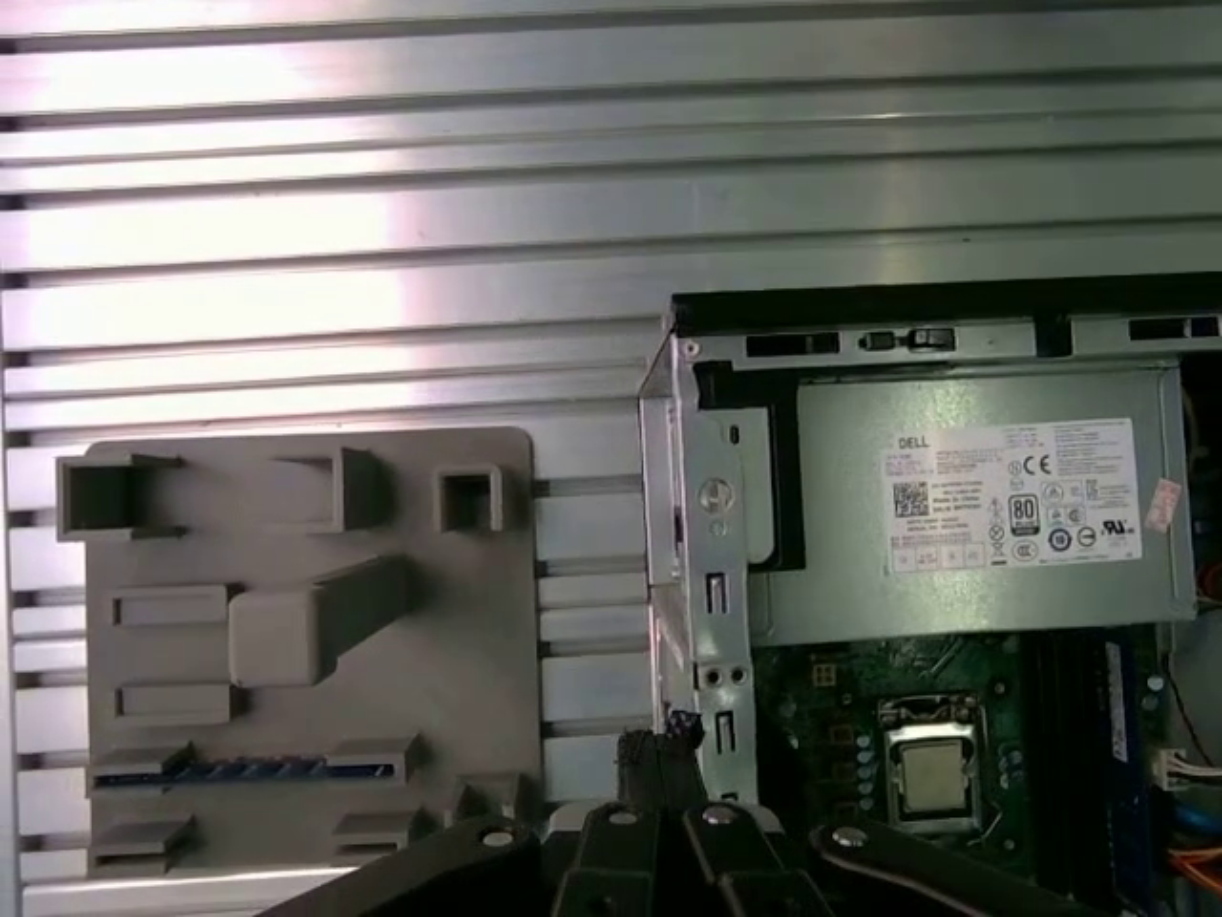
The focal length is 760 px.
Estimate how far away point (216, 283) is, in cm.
37.6
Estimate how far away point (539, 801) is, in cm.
36.7
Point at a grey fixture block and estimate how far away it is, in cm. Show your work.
Pixel: (291, 635)
Edge pixels: (308, 583), (332, 674)
Apparent span = sqrt((332 - 308)**2 + (674 - 583)**2) = 94 px
Actual span ~ 3.0 cm
Distance = focal length * actual span / apparent span = 760 * 3.0 / 94 = 24.3 cm
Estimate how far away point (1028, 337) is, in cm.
21.4
